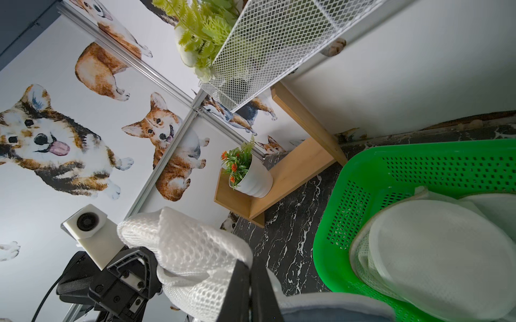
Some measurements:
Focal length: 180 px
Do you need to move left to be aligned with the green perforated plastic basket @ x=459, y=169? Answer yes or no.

No

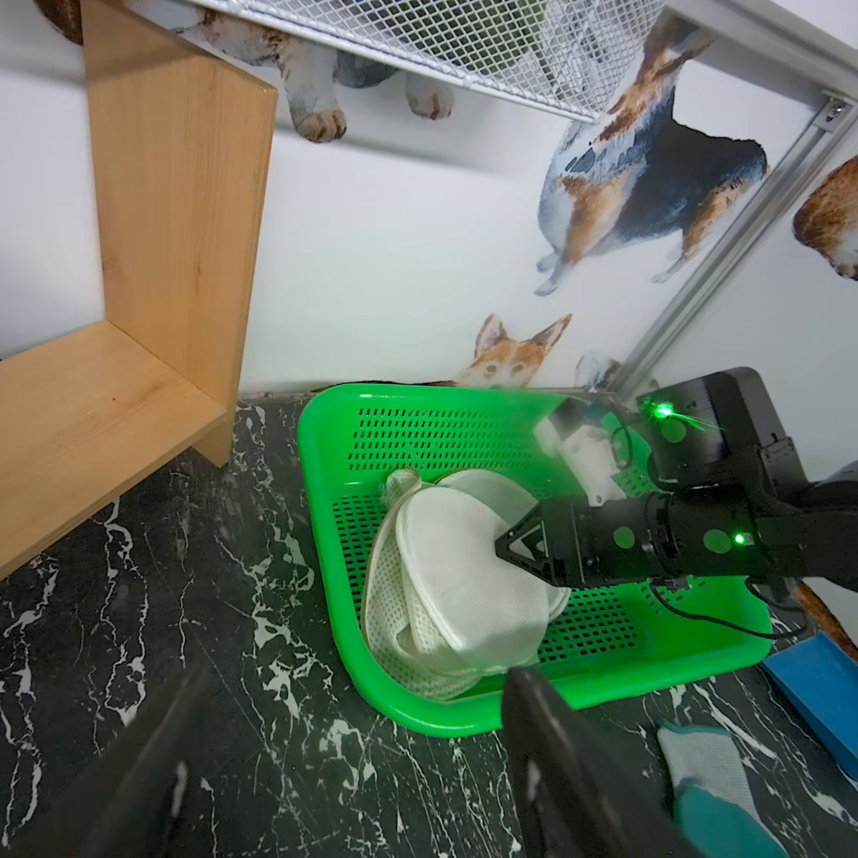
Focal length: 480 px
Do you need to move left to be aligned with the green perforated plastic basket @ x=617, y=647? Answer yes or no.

No

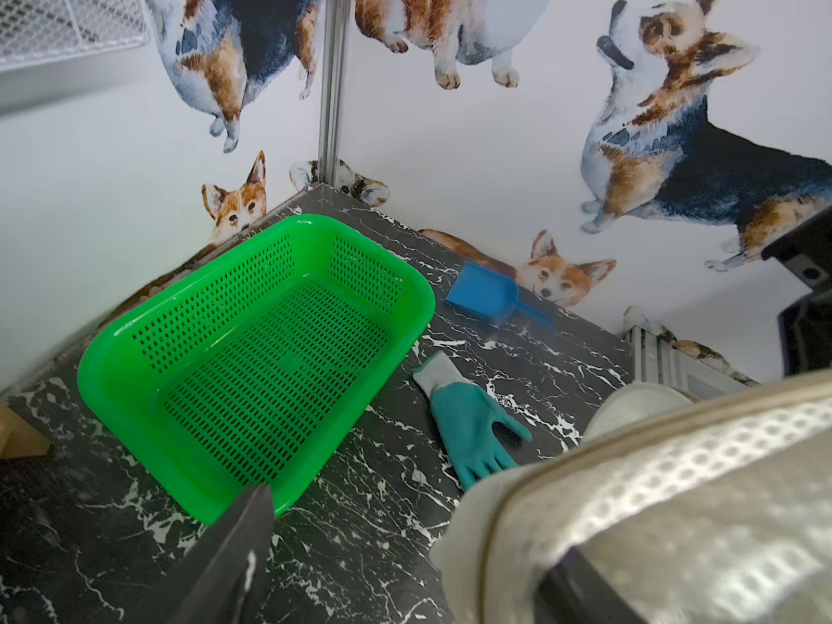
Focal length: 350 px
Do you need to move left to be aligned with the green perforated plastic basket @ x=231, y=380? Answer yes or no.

Yes

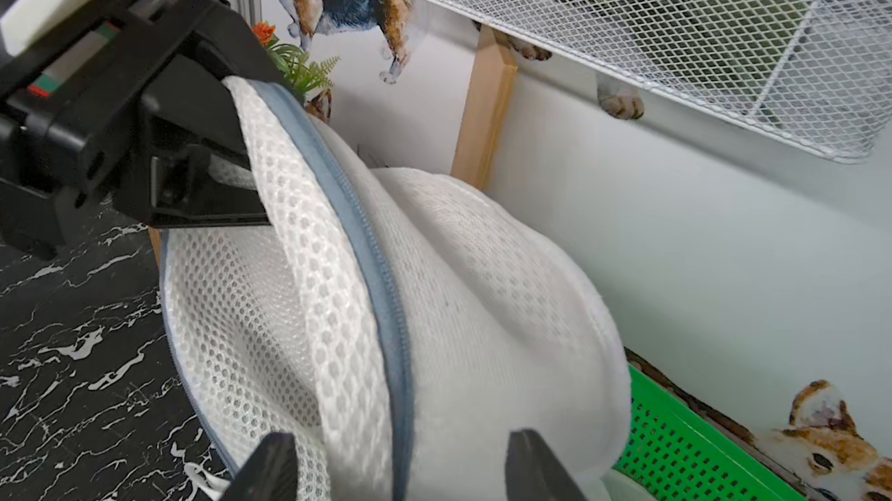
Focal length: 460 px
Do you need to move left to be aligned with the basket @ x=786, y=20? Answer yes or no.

No

